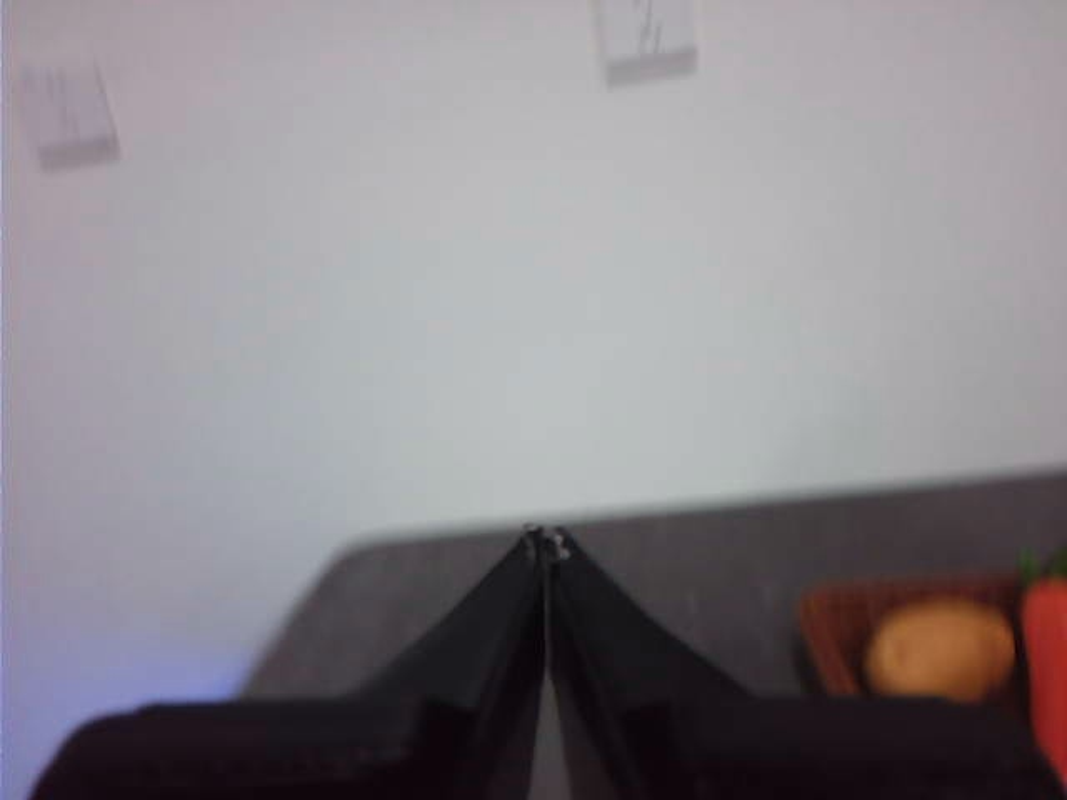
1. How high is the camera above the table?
The camera is at 14.3 inches.
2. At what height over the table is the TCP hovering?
The drop is 11.8 inches.
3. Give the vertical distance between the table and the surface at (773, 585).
It's 0.0 inches up.
